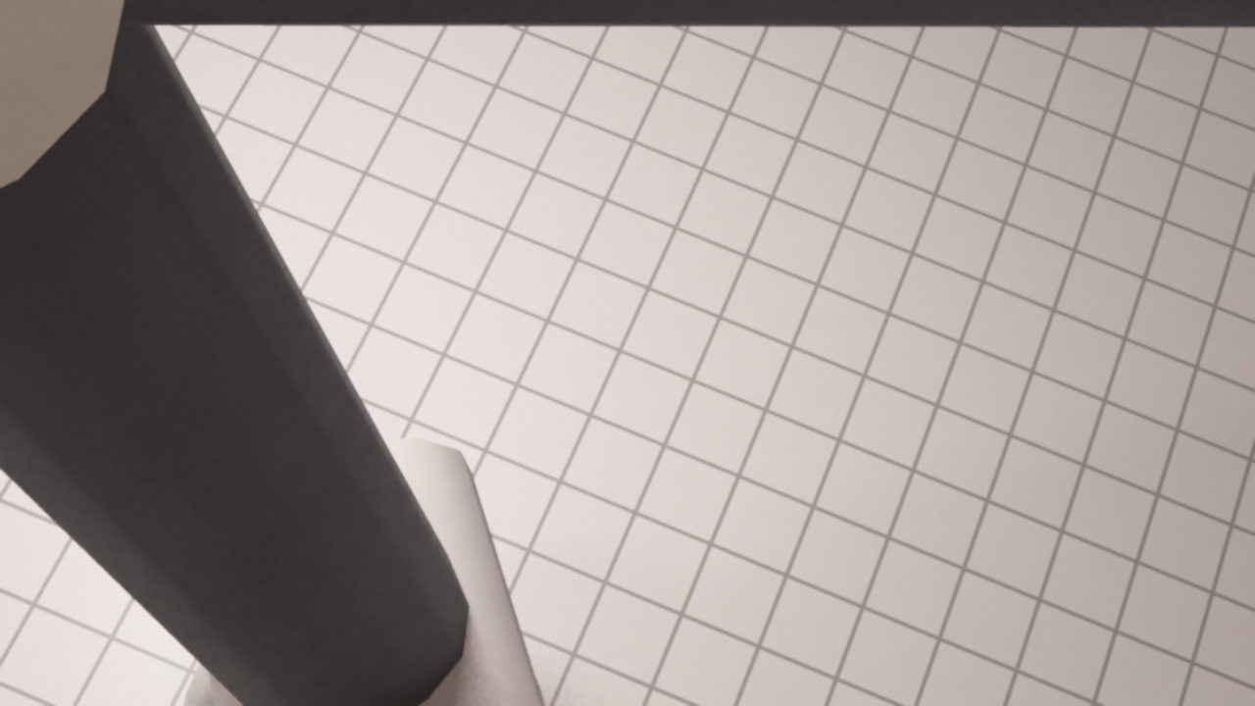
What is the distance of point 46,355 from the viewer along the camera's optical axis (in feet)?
1.397

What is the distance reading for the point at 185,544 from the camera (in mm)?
528

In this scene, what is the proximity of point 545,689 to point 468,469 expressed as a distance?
146 mm

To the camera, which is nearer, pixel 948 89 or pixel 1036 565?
pixel 1036 565

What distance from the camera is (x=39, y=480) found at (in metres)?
0.491

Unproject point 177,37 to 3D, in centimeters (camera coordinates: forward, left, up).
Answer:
(101.5, 20.4, 14.3)

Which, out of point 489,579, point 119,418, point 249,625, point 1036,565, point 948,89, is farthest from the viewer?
point 948,89

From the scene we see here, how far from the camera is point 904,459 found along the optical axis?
0.961 meters

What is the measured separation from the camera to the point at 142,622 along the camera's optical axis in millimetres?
888

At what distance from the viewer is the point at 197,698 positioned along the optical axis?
33.09 inches

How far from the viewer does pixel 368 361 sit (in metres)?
0.952

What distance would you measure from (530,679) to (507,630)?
18mm

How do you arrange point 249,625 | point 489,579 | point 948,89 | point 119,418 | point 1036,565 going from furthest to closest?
point 948,89 → point 1036,565 → point 489,579 → point 249,625 → point 119,418

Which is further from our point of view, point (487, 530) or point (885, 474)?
point (885, 474)

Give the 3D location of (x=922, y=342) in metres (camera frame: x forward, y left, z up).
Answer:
(0.988, -0.130, 0.005)

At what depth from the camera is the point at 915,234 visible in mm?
1013

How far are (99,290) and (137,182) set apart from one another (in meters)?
0.023

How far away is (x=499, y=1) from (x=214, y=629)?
0.255 m

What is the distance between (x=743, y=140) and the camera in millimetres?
1025

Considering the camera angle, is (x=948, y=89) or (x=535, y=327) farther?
(x=948, y=89)

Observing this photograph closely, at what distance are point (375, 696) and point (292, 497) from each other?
0.155 m

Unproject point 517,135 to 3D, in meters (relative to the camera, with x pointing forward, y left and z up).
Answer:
(1.012, 0.050, 0.098)

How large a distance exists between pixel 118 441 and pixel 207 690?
0.393m
